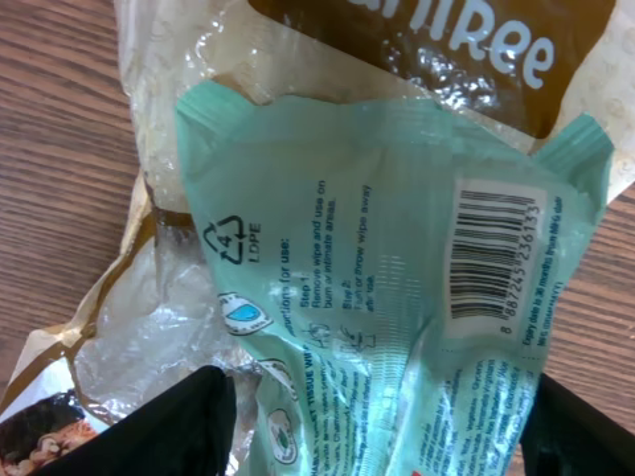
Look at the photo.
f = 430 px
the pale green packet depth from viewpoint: 79 mm
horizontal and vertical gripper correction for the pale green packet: 6 mm to the right and 38 mm up
